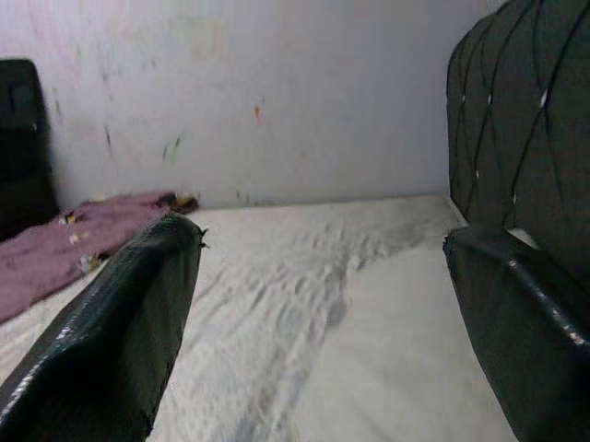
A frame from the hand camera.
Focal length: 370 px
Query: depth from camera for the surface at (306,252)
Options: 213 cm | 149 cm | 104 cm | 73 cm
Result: 104 cm
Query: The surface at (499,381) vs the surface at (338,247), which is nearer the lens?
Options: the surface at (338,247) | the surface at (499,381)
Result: the surface at (499,381)
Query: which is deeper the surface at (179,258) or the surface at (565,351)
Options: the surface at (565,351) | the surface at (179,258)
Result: the surface at (179,258)
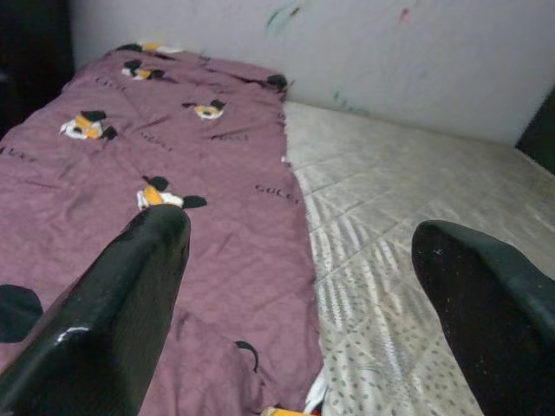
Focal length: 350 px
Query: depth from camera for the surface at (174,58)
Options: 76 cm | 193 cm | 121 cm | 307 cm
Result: 121 cm
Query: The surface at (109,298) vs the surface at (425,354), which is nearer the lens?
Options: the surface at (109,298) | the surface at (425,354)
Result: the surface at (109,298)
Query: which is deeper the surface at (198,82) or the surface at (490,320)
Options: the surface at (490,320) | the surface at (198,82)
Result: the surface at (198,82)
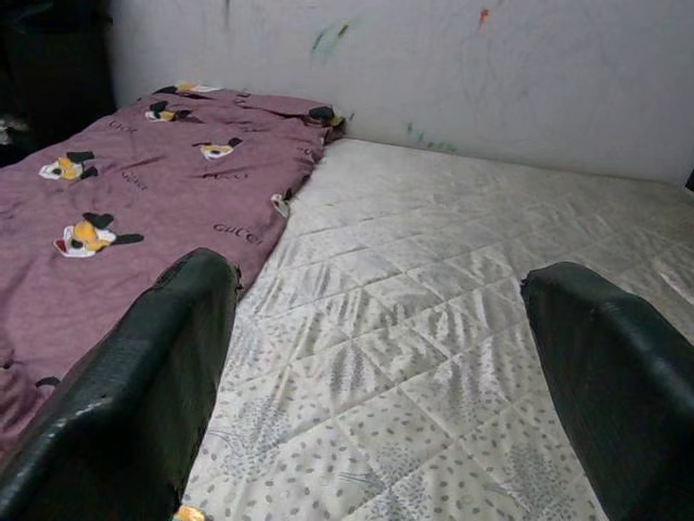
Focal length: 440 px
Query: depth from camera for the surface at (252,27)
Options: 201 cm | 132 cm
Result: 132 cm
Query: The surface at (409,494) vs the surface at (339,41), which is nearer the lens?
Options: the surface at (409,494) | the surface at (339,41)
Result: the surface at (409,494)
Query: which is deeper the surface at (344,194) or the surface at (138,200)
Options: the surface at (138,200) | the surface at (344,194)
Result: the surface at (344,194)
